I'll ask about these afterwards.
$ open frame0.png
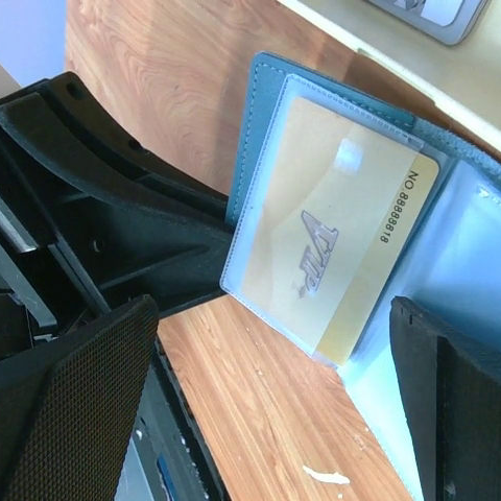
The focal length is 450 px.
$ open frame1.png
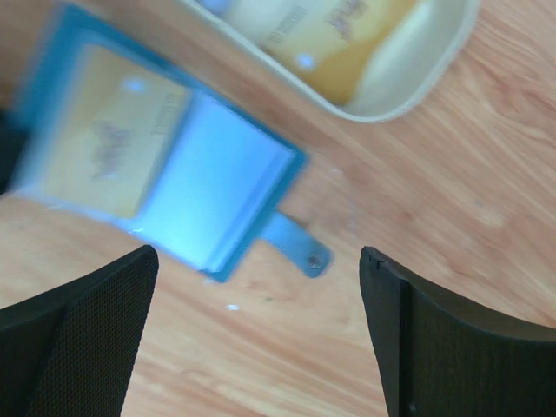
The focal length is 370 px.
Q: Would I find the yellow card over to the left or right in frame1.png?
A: left
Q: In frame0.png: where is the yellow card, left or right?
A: right
